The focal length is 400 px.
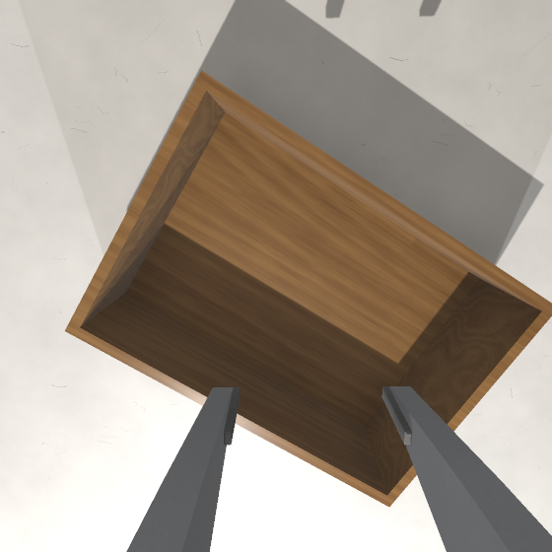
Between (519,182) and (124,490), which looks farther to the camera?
(124,490)

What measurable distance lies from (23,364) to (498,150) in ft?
1.39

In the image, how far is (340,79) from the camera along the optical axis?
285mm

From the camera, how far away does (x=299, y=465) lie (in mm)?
367

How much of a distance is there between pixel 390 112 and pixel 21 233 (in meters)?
0.30

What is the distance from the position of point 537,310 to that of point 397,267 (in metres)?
0.10

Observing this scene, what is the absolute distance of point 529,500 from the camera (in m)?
0.38

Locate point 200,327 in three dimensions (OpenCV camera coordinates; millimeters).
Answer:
(-63, 43, 330)

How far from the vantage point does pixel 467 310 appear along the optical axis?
0.31 m

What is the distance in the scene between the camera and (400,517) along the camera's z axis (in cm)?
38.1

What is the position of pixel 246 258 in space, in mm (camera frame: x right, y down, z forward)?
(-23, -14, 315)

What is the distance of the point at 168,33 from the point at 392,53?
159mm

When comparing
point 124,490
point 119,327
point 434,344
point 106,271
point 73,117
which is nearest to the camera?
point 106,271

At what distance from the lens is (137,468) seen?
0.37 metres

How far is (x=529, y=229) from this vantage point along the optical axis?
0.31 m

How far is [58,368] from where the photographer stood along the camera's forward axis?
0.34 m

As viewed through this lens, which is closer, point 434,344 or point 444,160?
point 444,160

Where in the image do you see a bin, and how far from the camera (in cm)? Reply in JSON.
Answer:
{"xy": [299, 294], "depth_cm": 32.2}
